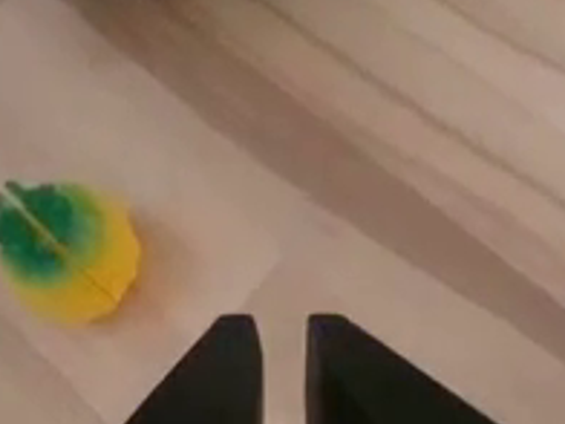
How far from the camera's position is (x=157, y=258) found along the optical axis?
0.35 metres

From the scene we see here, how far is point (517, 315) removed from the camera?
317 mm

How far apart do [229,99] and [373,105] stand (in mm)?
56

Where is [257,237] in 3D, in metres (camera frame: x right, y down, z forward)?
(-0.010, 0.009, 0.346)

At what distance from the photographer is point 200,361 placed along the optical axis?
0.300ft

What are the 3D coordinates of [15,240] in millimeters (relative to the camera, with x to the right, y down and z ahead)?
(-88, 9, 301)

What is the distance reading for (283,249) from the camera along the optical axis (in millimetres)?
342

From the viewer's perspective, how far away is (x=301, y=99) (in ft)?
1.15

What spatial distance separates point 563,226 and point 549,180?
0.02 meters

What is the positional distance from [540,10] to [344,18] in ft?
0.23

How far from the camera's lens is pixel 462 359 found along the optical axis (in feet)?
1.05

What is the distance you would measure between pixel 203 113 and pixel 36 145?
0.07 m

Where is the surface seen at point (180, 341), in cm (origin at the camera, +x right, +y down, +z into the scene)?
(-3.9, 4.8, 34.7)

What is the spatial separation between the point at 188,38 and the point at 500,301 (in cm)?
15.5

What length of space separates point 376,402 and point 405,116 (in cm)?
26.4

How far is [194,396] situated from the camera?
82 millimetres

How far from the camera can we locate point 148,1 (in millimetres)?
378

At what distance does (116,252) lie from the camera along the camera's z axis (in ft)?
1.08
